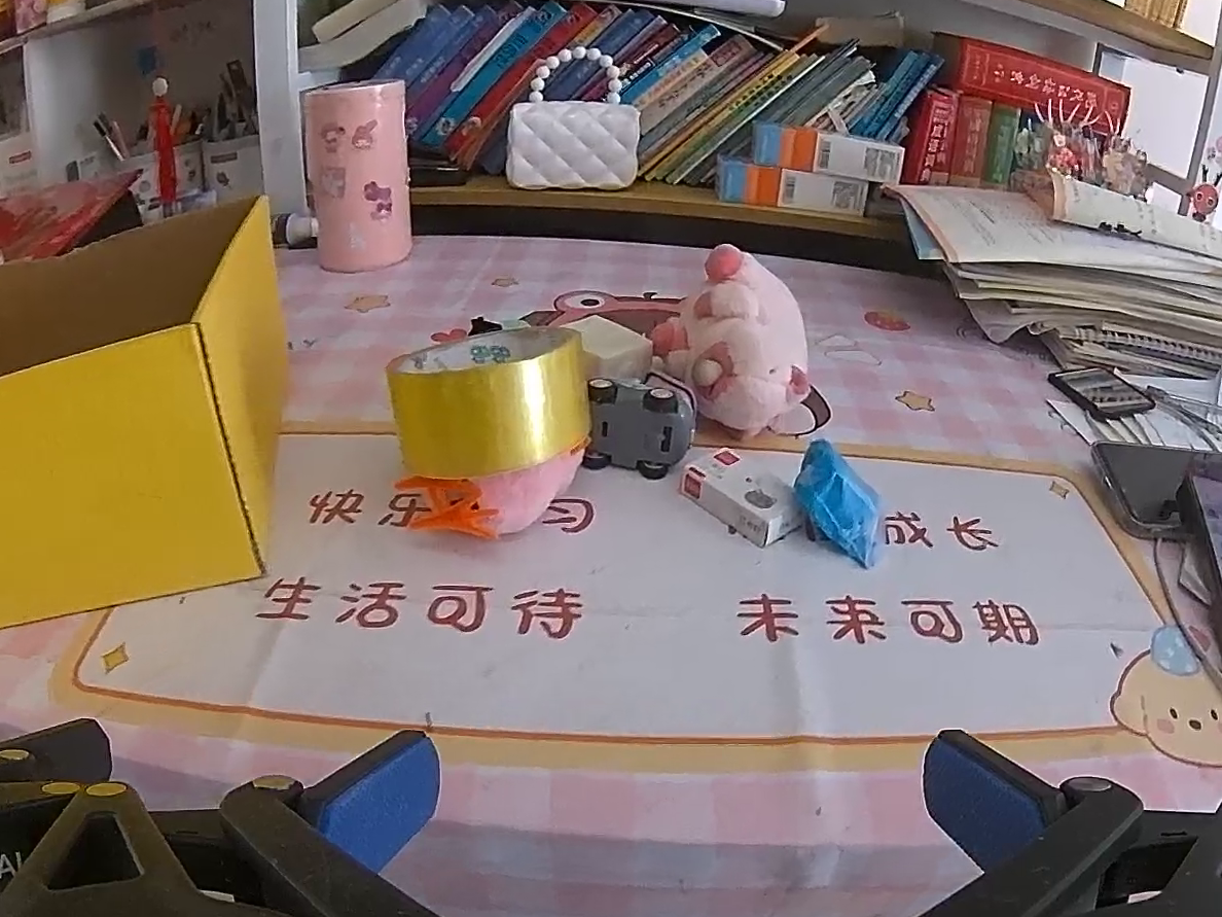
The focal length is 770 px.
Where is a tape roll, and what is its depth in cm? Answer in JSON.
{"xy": [491, 402], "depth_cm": 28.6}
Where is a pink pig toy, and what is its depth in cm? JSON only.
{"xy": [737, 343], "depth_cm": 39.0}
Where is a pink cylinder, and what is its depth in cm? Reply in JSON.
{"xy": [354, 125], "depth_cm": 51.8}
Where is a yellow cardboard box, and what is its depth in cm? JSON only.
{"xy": [85, 412], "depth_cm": 22.3}
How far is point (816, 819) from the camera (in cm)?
24.4
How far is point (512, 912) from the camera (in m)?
0.227
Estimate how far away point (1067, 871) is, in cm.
6.6
